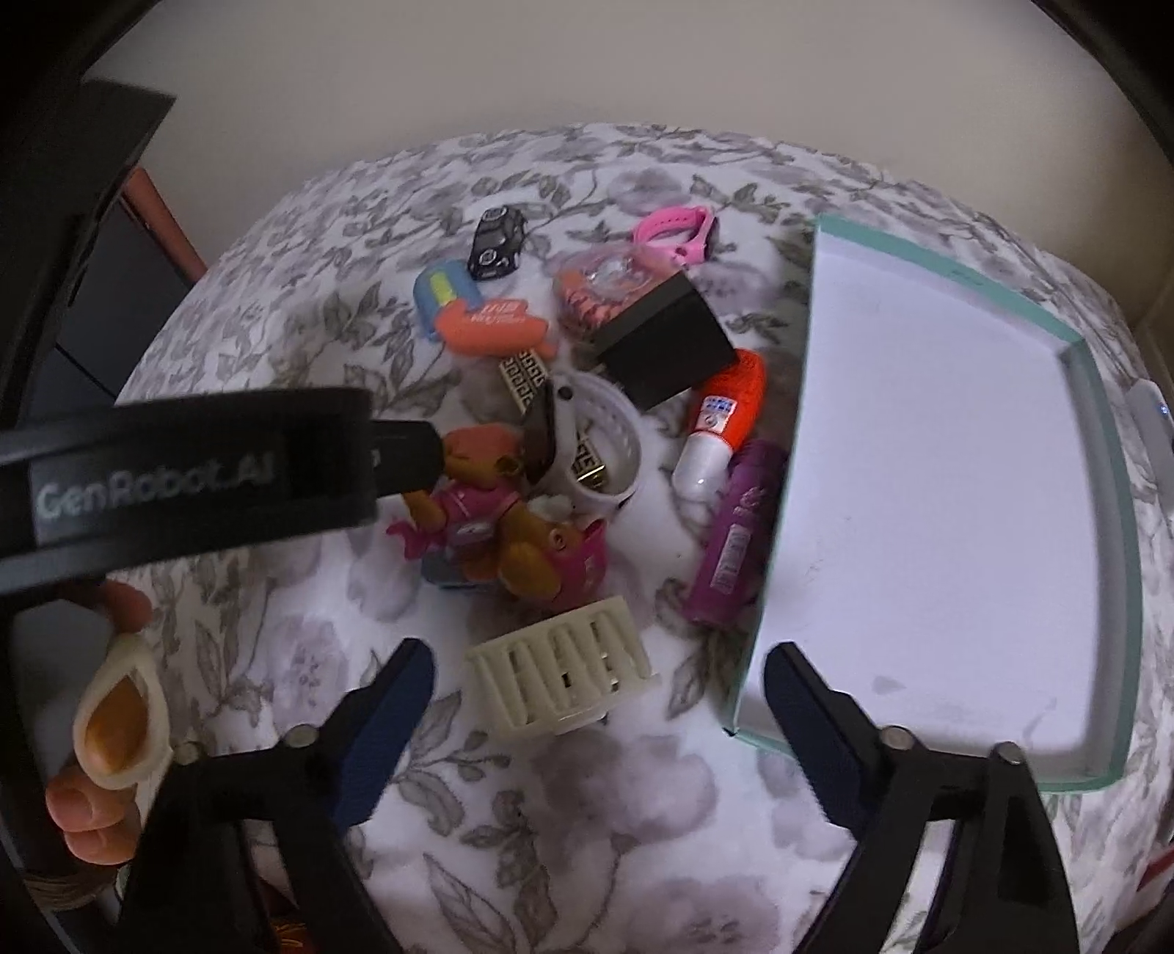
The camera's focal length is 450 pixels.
Toward the cream ribbed block @ (562, 679), how far does the red-and-white tube @ (723, 426) need to go in each camera direction: left/right, up/down, forward/back? Measure in inches. A rough figure will do.
left: 2, then down: 3, then back: 2
Is the red-and-white tube @ (723, 426) wider than 0.5 inches in width? Reply YES or NO.
YES
Toward which side of the frame must the shallow box @ (954, 478) be moved to get to the purple tube @ (734, 536)? Say left or right.
left
Toward the shallow box @ (954, 478), does the cream ribbed block @ (562, 679) need to move up or down in the image?
up
